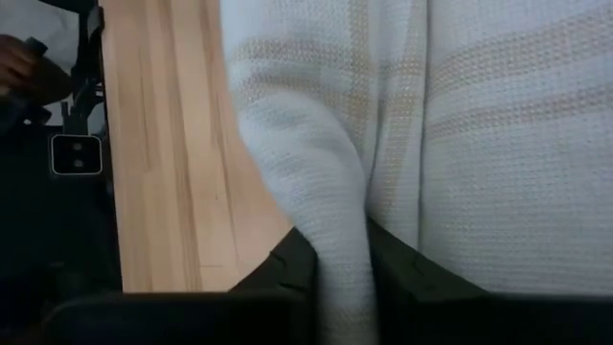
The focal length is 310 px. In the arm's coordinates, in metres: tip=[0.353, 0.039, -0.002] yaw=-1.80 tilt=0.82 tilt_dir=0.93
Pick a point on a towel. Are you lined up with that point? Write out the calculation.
Towel: at (337, 192)
Spot straight below the gripper: (351, 222)
Offset right in the picture: about 0.014 m, after correcting for the viewing angle (in raw pixels, the point is left of the landing spot)
Offset up in the picture: about 0.016 m
Picture right, in the arm's axes = (cos(yaw), sin(yaw)) = (cos(-1.80), sin(-1.80)) = (-0.227, -0.974)
Picture up, in the arm's axes = (-sin(yaw), cos(yaw)) = (0.974, -0.227)
Move = offset right * picture right + offset up * picture up = 0.014 * (-0.227, -0.974) + 0.016 * (0.974, -0.227) = (0.012, -0.017) m
Target = tip + move = (0.353, 0.039) + (0.012, -0.017) = (0.365, 0.022) m
Distance to move = sqrt(0.012^2 + (-0.017)^2) = 0.021 m
Lined up (within 0.02 m)? 0.021 >= 0.02, so no
